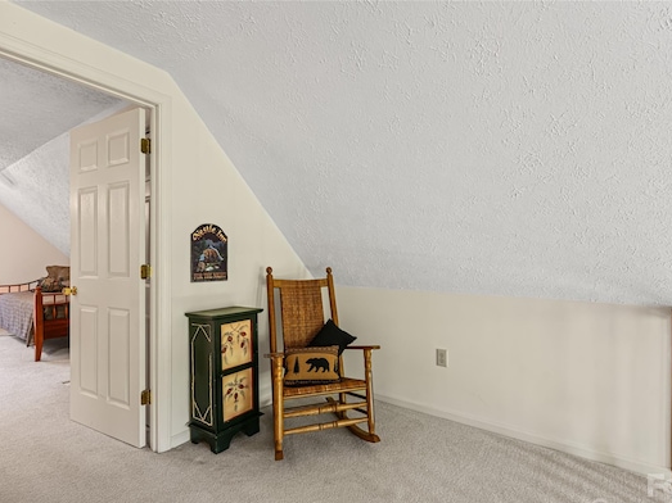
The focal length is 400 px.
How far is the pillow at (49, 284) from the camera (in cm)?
562.5
